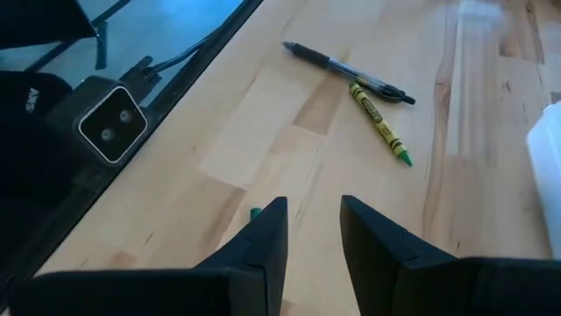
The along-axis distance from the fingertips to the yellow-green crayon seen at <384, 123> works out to 13 centimetres.
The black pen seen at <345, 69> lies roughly 19 centimetres from the fingertips.
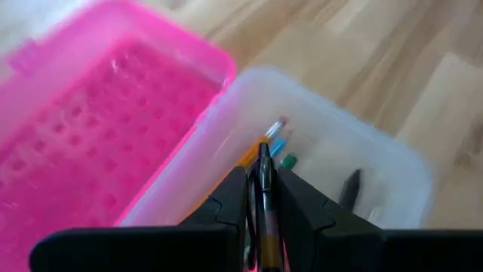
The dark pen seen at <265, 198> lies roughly 2 centimetres from the fingertips.
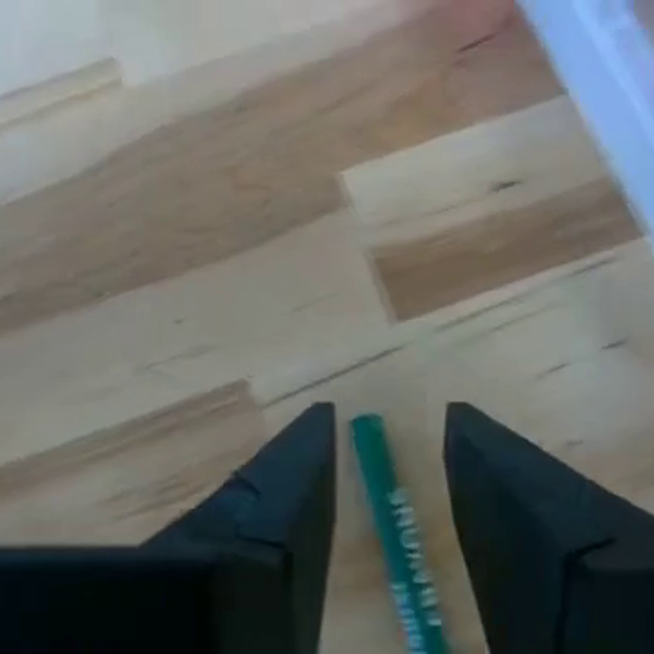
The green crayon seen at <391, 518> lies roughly 5 centimetres from the fingertips.
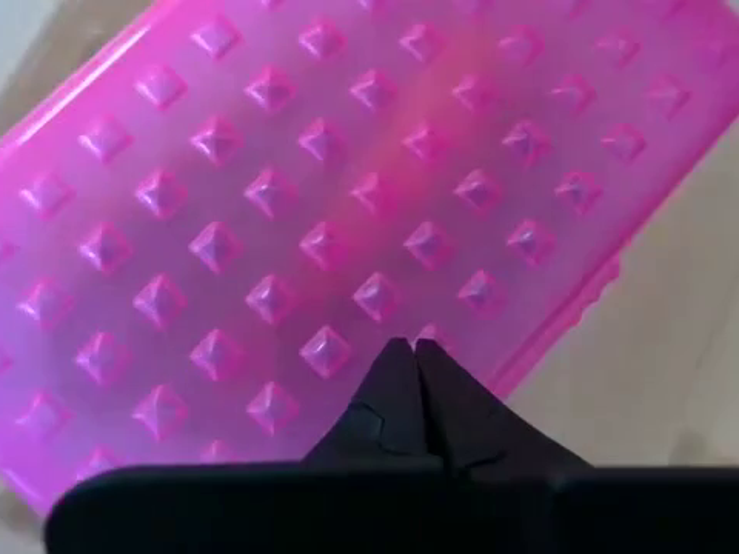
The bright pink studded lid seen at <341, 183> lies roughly 5 centimetres from the fingertips.
